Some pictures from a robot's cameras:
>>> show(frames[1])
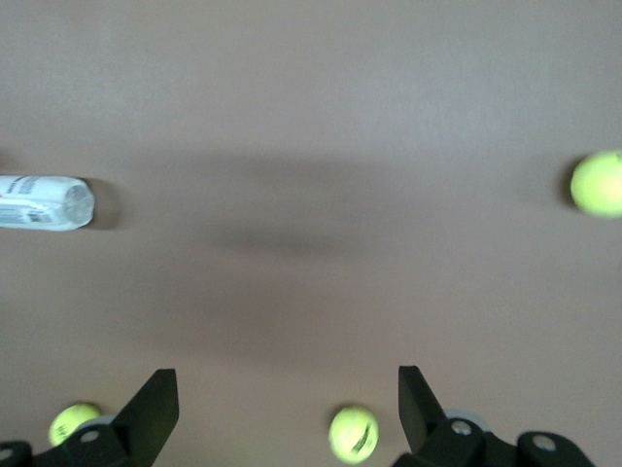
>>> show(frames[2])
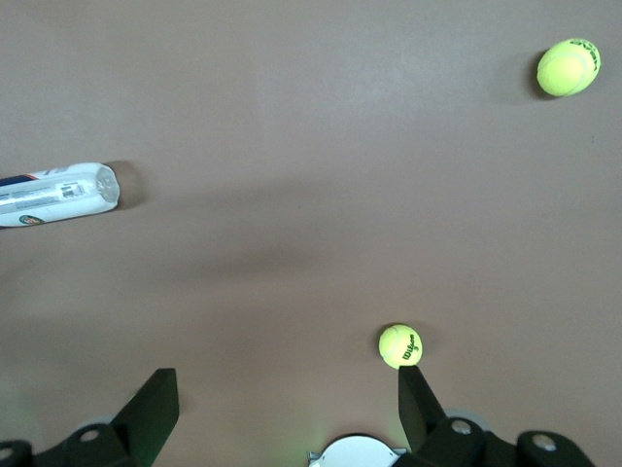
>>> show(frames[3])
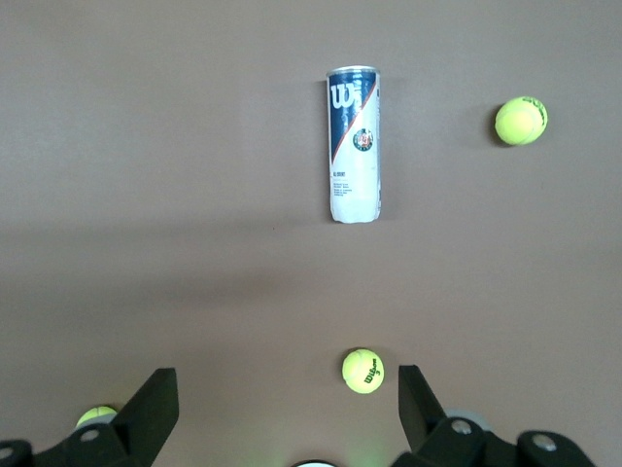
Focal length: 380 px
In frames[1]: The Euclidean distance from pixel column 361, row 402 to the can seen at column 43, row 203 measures 0.51 m.
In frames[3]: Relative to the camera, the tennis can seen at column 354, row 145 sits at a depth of 0.51 m.
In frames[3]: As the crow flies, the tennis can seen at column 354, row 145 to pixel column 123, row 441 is 0.45 m.
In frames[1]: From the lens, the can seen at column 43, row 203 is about 0.47 m away.
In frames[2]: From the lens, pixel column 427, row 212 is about 0.57 m away.
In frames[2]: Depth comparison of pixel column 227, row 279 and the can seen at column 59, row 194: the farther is pixel column 227, row 279.
